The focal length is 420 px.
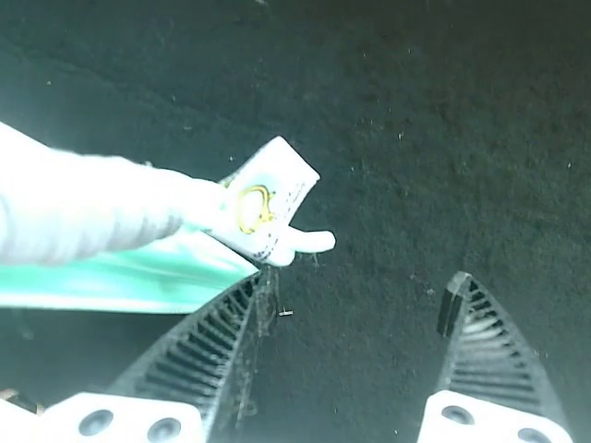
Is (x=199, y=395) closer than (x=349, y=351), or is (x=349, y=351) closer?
(x=199, y=395)

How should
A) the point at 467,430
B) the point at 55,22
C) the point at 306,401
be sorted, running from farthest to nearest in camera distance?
the point at 55,22 → the point at 306,401 → the point at 467,430

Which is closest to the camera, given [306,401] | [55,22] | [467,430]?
[467,430]

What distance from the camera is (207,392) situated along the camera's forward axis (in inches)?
3.39

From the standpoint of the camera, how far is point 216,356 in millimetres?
95

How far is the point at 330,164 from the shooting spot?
0.276 metres

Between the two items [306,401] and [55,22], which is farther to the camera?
[55,22]

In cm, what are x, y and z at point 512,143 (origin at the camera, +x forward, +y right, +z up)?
(25.8, 13.6, 4.4)

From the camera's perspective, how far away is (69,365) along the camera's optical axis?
0.270m

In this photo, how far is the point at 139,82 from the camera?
0.323m

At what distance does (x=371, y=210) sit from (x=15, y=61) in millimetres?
323

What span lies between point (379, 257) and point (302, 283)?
4.9 centimetres

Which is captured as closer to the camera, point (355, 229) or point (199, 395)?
point (199, 395)

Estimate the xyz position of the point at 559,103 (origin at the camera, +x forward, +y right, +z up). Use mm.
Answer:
(259, 165, 69)

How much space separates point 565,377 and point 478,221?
9.3cm

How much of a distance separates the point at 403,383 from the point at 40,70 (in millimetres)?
359

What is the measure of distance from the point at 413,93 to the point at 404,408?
19.3 centimetres

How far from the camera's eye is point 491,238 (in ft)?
0.806

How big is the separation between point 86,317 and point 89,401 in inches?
8.89

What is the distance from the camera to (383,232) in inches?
10.13

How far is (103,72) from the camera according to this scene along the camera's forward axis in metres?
0.332

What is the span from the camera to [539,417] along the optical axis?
0.075 meters

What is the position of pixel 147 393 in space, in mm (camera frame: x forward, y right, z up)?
(83, -28, -35)
